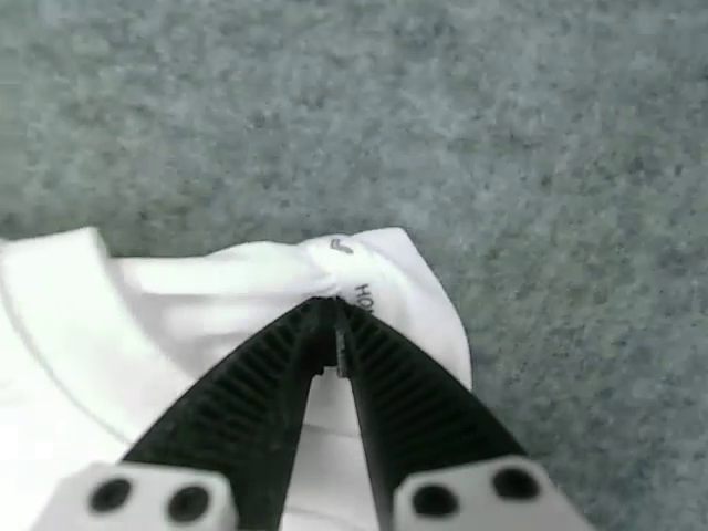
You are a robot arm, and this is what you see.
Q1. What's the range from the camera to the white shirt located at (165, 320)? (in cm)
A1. 11.7

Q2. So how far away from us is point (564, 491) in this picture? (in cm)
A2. 13.7

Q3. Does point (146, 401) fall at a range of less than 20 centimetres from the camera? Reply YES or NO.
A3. YES

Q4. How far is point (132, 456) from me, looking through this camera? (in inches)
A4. 3.3

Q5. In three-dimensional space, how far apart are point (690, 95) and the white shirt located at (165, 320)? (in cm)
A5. 13.8

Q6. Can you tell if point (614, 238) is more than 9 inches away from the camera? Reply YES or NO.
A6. NO

